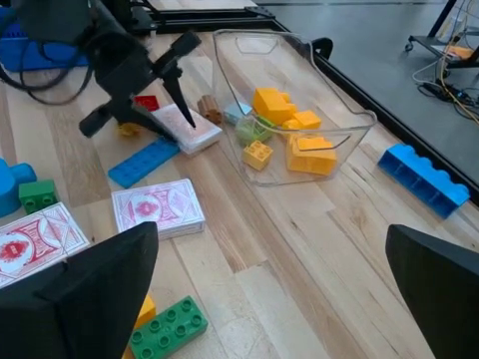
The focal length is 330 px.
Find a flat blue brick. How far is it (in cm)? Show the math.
Location: (146, 160)
Opposite edges: (113, 182), (175, 142)
Size in the image = √((175 − 113)² + (182 − 142)²) = 74 px
True size ≈ 10.1 cm
Distance from the camera = focal length × true size / size in the image = 330 × 10.1 / 74 = 45.0 cm
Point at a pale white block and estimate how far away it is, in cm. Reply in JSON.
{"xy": [192, 135], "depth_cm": 46.0}
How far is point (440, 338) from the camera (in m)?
0.083
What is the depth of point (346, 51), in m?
3.057
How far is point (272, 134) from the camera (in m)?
0.386
